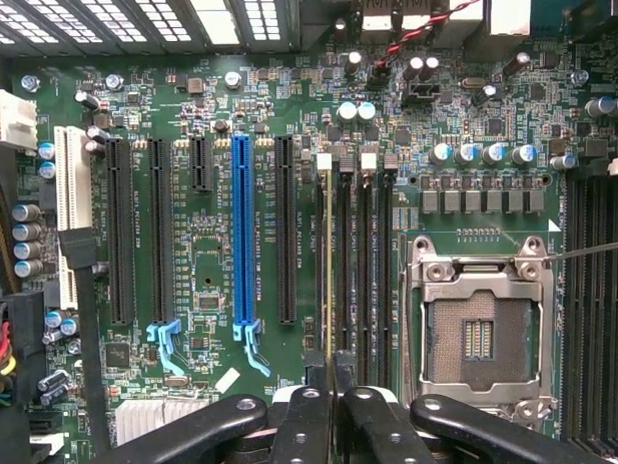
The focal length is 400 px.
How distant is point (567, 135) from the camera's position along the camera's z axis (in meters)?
0.196

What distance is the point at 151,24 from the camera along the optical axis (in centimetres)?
16.7

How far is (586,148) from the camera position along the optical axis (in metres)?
0.193

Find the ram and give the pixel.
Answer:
(329, 254)

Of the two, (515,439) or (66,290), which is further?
(66,290)

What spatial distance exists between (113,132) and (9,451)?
150 mm

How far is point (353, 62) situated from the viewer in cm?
18.4

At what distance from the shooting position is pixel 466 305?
0.195 m

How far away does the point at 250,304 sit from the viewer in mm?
191

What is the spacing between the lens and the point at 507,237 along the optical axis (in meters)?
0.197

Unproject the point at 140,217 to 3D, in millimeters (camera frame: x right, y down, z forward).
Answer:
(-84, -7, 197)

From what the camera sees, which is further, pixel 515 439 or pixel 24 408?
pixel 24 408

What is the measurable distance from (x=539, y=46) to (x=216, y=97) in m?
0.162

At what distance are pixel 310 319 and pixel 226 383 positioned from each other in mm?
54

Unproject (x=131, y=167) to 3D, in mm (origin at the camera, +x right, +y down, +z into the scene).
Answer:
(-88, -32, 196)

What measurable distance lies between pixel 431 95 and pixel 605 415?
7.23 inches

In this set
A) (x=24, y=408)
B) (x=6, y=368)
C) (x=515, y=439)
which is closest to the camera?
(x=515, y=439)

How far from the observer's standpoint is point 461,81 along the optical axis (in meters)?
0.196
